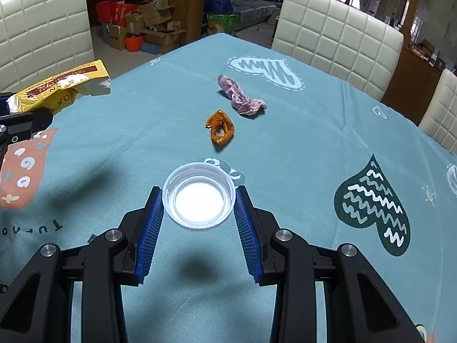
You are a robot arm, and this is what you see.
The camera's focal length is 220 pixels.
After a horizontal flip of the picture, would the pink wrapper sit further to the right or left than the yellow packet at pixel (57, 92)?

left

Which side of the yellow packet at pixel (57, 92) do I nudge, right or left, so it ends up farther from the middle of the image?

right

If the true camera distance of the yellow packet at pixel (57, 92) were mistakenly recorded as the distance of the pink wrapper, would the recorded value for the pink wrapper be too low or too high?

too low

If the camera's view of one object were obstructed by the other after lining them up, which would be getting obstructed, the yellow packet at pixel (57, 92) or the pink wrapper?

the pink wrapper

